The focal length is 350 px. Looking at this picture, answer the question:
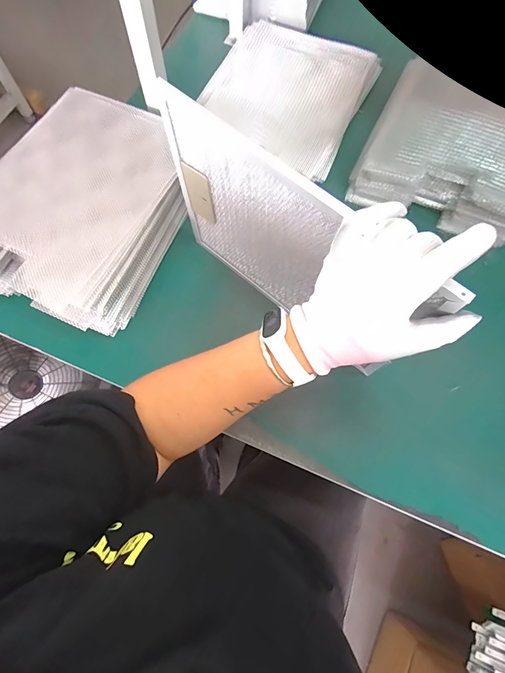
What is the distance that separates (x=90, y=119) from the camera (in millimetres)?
550

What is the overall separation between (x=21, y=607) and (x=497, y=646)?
685 mm

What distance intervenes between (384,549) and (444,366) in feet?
2.353

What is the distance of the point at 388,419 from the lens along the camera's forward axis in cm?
67.4

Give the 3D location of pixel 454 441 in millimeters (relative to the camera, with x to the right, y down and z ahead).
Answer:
(340, 176, 582)

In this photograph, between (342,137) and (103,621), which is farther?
(342,137)

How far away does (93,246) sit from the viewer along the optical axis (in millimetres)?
472

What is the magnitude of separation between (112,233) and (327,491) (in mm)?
534

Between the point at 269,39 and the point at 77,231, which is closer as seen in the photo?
the point at 77,231

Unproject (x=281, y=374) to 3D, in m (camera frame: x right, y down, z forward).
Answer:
(0.027, 0.035, 0.318)

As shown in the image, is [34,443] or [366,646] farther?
[366,646]

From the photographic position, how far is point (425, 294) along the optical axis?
0.806ft

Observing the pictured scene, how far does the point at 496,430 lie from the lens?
21.42 inches

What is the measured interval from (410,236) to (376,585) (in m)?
1.137

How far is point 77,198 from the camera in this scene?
500 mm

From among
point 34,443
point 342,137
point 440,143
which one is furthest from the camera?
point 342,137

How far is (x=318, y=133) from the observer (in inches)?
24.63

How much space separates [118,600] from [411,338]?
27.5 centimetres

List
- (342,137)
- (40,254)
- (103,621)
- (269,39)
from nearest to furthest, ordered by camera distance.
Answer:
(103,621) < (40,254) < (342,137) < (269,39)

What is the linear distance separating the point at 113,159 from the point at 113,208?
0.096 meters

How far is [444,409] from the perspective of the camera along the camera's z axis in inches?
24.12

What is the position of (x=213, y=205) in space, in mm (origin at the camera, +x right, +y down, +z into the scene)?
(-50, -165, 439)

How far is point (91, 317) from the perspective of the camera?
0.459 m
